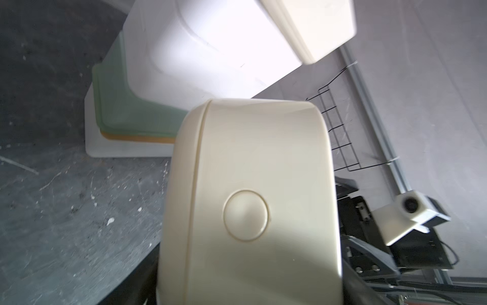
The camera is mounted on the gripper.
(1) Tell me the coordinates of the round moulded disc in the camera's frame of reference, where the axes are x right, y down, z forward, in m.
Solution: [0.001, 0.022, 0.059]
